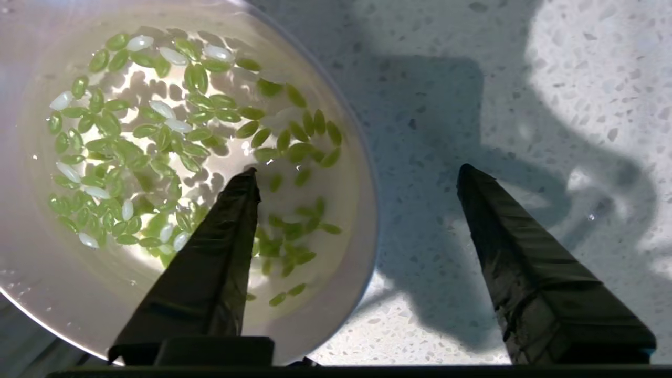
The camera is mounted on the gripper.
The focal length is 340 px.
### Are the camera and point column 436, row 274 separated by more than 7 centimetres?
Yep

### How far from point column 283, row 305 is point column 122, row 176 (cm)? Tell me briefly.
Around 8 centimetres, point to point.

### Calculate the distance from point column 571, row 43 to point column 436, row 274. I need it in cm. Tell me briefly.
The distance is about 10 centimetres.

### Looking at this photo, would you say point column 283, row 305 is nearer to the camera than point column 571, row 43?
Nope

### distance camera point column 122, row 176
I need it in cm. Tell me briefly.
Somewhere near 12 centimetres.

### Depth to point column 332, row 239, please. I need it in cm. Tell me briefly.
12 centimetres or so.

